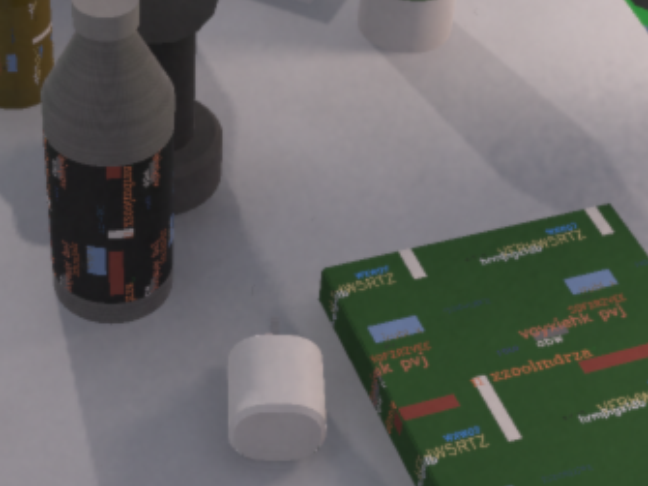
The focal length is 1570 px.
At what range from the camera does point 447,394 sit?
750 millimetres

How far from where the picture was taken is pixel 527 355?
77.1 cm

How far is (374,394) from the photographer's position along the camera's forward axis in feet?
2.514

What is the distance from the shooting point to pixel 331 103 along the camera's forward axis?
3.066 feet

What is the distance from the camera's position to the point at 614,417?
2.452 ft

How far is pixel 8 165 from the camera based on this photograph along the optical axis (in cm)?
87.5

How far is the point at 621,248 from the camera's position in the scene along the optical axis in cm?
83.0

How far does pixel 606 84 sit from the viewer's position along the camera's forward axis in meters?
0.967
